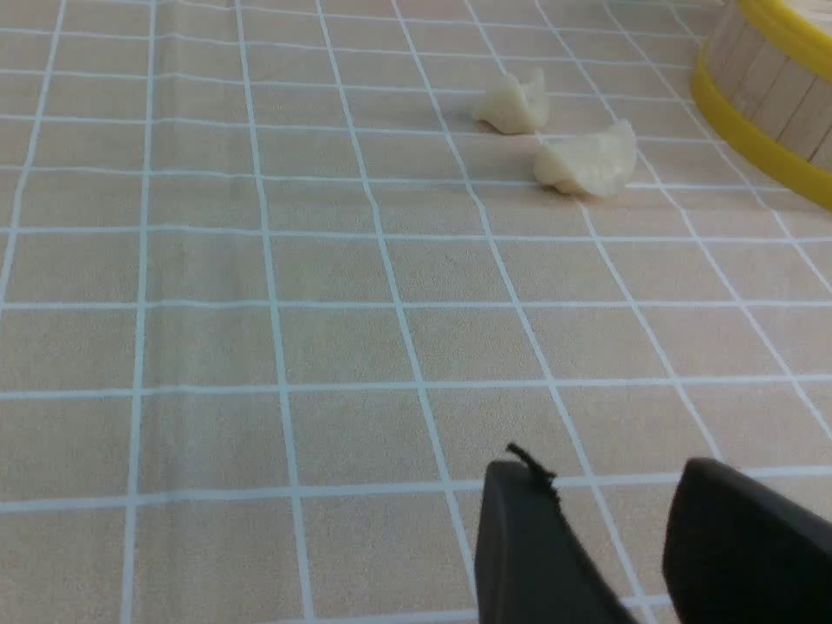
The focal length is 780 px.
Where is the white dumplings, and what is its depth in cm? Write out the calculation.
Position in the image: (512, 104)
Edges: (472, 112), (548, 99)
Size in pixels = sqrt((548 - 472)**2 + (112 - 99)**2) = 77 px
True size ~ 4.0 cm
Distance = focal length * true size / size in pixels = 780 * 4.0 / 77 = 40.5 cm
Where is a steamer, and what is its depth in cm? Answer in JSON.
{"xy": [775, 95], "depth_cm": 38.0}
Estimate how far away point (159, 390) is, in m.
0.255
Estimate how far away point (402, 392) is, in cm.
26.7
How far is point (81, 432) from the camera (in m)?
0.241
